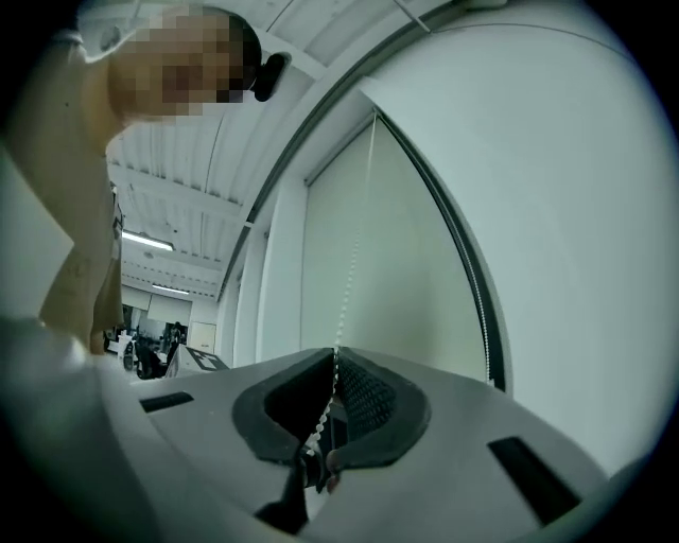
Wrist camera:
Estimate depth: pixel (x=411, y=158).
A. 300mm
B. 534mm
B
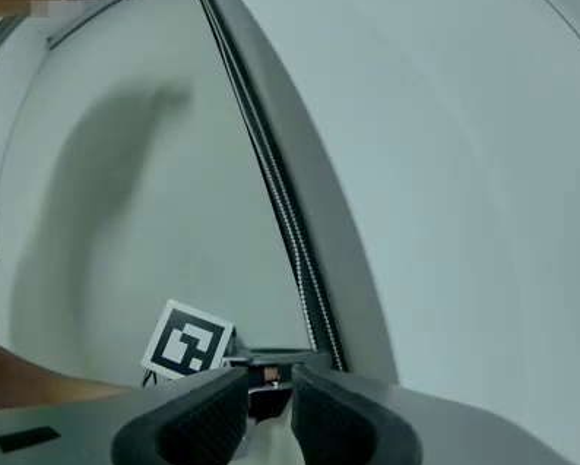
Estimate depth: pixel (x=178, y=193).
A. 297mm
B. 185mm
A
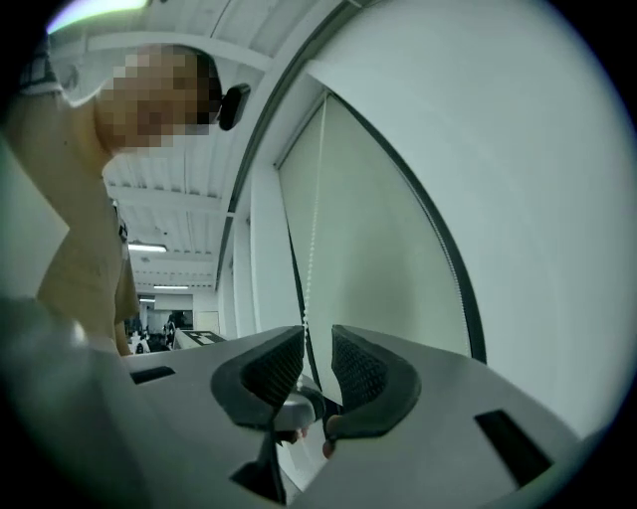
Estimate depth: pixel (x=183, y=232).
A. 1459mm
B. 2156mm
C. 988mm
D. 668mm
B
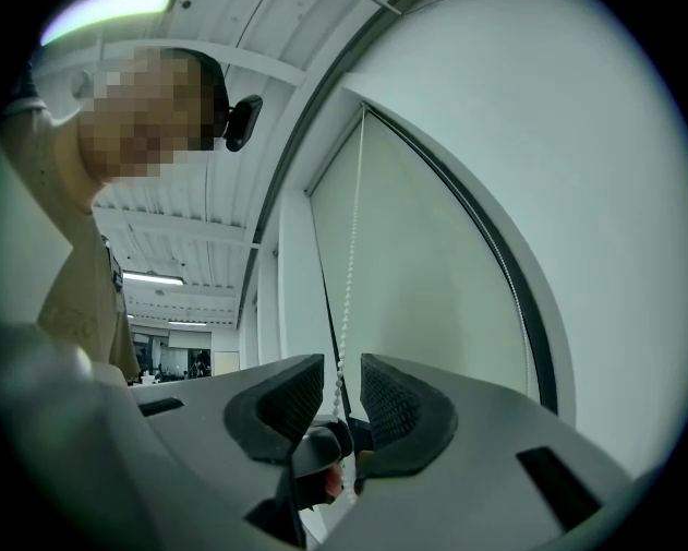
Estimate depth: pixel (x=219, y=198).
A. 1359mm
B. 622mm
A
